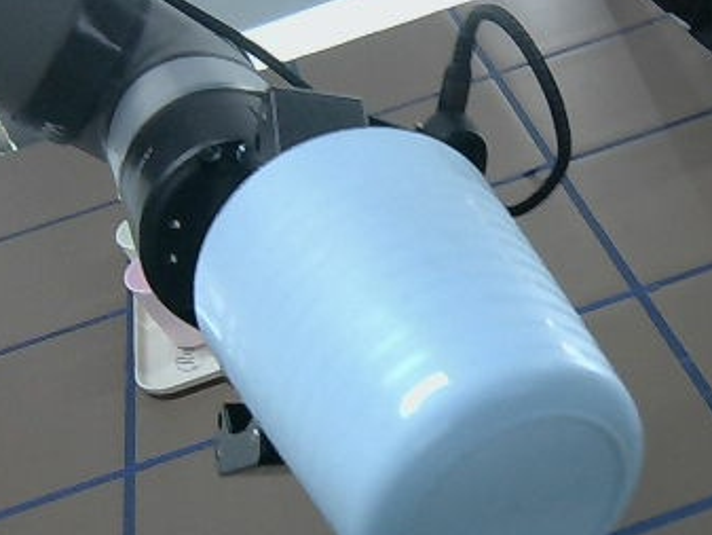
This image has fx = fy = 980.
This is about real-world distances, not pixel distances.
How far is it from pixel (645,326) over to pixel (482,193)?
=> 600 mm
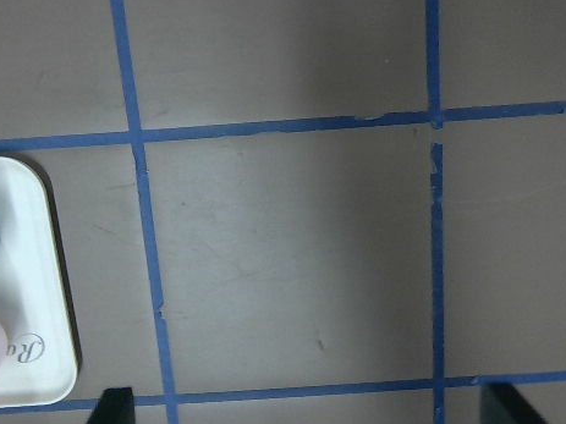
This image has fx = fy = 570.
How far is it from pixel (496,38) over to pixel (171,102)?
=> 257 mm
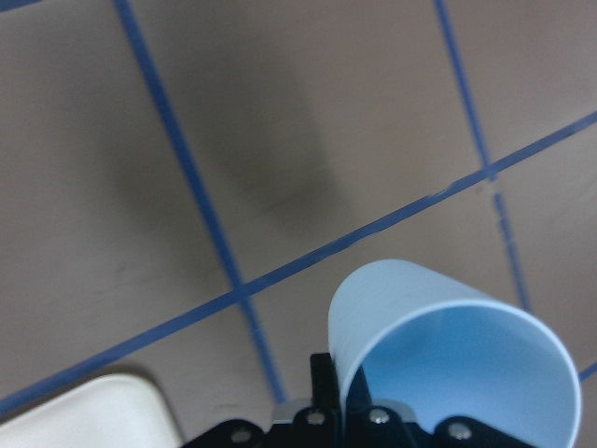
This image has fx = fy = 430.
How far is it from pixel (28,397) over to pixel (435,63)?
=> 379 mm
